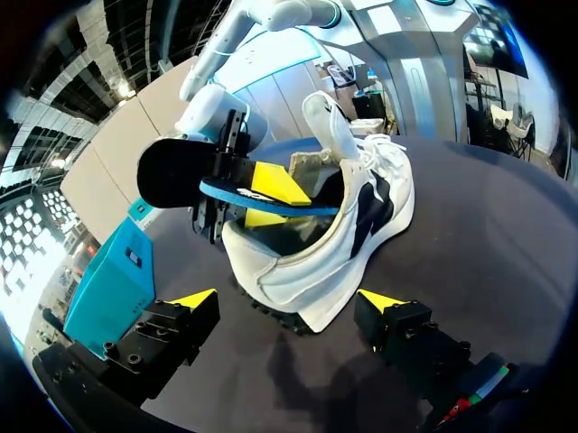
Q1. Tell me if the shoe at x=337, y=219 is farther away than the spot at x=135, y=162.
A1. No

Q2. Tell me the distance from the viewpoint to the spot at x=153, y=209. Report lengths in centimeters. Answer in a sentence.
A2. Seen from the camera, the spot at x=153, y=209 lies at a depth of 132.1 centimeters.

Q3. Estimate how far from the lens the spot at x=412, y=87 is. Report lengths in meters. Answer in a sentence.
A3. The camera is separated from the spot at x=412, y=87 by 0.421 meters.

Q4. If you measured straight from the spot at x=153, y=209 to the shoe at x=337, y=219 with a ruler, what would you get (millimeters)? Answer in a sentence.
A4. The spot at x=153, y=209 and the shoe at x=337, y=219 are 1657 millimeters apart.

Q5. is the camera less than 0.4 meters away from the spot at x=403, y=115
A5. No

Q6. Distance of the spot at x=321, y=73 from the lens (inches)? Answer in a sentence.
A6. From where the picture was taken, the spot at x=321, y=73 is about 94.6 inches away.

